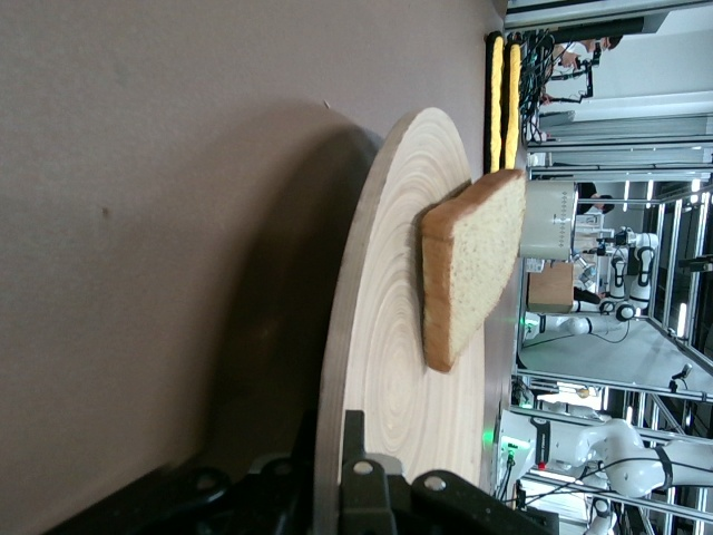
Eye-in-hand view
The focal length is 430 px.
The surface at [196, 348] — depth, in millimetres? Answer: About 123 mm
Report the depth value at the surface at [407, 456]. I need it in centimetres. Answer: About 26.2 cm
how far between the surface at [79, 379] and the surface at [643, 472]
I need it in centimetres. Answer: About 135.2 cm
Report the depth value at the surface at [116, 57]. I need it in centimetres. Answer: About 9.3 cm
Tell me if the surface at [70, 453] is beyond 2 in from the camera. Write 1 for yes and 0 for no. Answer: 1
